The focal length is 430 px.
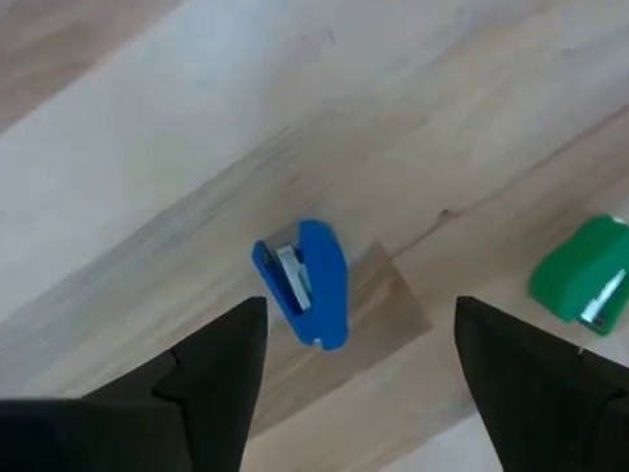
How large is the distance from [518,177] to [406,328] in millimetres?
64

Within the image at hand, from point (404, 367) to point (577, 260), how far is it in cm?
7.0

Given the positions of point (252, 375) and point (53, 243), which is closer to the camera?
point (252, 375)

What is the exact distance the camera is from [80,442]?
0.04 metres

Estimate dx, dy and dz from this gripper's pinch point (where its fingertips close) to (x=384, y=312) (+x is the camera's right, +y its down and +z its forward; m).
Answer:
(0.012, 0.007, 0.040)

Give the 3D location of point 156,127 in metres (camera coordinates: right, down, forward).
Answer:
(-0.047, -0.032, 0.127)

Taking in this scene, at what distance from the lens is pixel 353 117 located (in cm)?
13.0

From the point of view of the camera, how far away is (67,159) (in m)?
0.13

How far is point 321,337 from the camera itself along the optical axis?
13.0 cm

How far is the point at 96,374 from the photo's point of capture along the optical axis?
146 mm

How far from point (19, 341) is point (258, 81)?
11.5cm

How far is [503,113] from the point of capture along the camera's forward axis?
0.438 feet

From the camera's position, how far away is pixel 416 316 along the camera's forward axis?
151mm

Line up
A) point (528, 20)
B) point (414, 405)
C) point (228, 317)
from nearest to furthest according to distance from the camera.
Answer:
point (228, 317)
point (528, 20)
point (414, 405)

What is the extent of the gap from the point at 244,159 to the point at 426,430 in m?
0.12

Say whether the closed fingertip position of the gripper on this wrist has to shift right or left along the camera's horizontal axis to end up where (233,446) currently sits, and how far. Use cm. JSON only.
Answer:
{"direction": "left", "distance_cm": 2.8}

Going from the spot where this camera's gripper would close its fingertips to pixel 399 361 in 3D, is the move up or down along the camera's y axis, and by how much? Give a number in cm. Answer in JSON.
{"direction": "down", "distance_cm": 2.6}

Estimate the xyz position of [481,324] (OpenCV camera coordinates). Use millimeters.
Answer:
(36, 19, 90)

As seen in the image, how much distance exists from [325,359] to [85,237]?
0.09 meters

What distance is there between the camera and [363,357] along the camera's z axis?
153 millimetres

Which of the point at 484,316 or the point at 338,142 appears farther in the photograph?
the point at 338,142

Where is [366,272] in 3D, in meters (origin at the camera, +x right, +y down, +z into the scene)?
(0.018, 0.012, 0.144)

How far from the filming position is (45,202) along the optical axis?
13.0 centimetres

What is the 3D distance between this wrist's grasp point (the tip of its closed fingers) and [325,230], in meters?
0.03

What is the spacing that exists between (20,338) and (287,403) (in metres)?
0.09

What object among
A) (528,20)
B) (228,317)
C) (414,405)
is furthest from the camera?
(414,405)

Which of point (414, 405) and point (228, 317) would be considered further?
point (414, 405)
